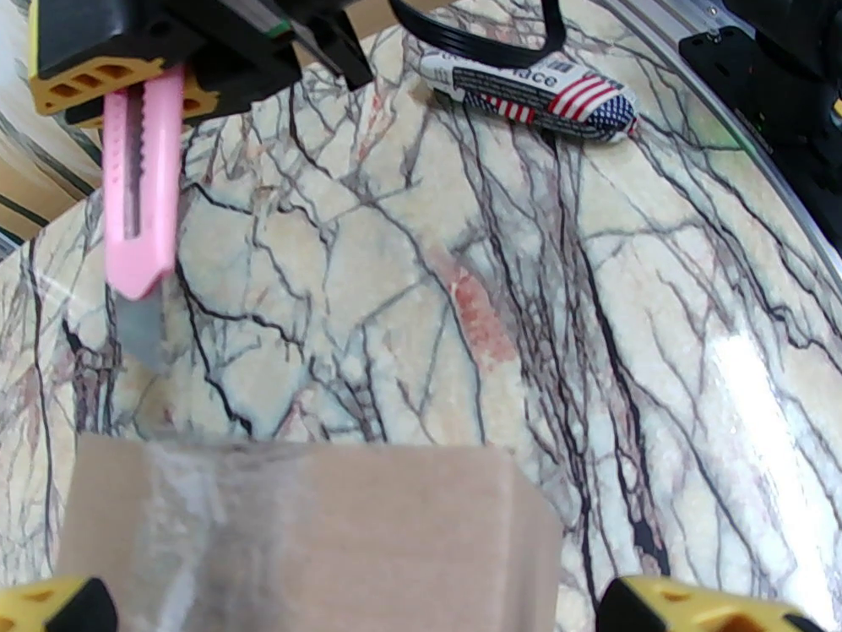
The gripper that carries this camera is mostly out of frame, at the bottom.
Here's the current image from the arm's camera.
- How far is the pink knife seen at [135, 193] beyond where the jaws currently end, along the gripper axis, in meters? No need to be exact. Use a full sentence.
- For the fingertips to be even with the pink knife seen at [135, 193], the arm must advance 0.09 m.
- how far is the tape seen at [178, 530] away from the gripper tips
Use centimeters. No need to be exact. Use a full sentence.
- Right now, the tape seen at [178, 530] is 5 cm from the gripper tips.
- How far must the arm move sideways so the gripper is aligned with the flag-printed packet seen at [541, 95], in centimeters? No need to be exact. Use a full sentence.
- The left-right offset of the flag-printed packet seen at [541, 95] with respect to the end effector is 13 cm to the right.
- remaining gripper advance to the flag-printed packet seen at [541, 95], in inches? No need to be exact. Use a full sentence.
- In the pointing direction, the distance still to close between the jaws and the flag-printed packet seen at [541, 95] is 11 in.
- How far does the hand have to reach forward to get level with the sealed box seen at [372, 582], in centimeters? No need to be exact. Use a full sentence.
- Along the tool axis, the sealed box seen at [372, 582] sits beyond the tool tip by 1 cm.
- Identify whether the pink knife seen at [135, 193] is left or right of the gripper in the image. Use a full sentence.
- Aligning the TCP with the pink knife seen at [135, 193] requires a shift to the left.
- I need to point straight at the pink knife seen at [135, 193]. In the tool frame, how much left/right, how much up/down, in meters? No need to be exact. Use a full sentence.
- It's 0.05 m to the left and 0.05 m up in the gripper's frame.
